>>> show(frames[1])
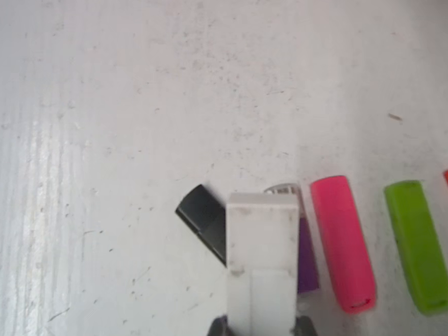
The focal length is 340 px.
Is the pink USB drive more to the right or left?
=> right
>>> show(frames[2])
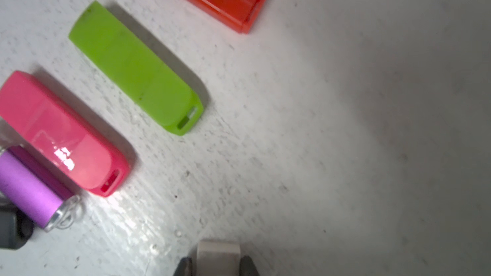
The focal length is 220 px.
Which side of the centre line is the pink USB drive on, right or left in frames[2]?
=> left
